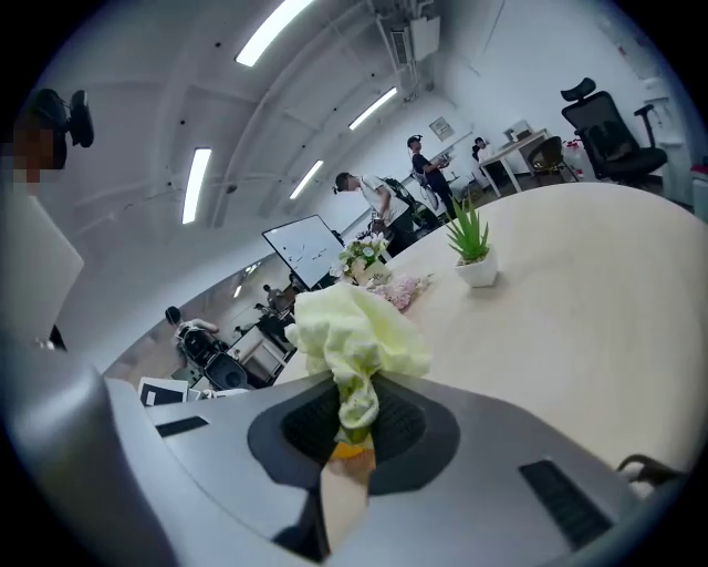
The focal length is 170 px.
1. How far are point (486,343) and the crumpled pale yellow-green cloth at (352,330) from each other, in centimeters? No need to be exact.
15
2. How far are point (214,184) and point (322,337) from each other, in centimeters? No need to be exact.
411
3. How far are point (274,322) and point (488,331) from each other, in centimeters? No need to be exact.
372
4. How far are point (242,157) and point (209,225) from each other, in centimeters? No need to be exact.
185
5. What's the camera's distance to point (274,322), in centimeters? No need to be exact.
329
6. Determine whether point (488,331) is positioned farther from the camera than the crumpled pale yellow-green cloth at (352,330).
yes
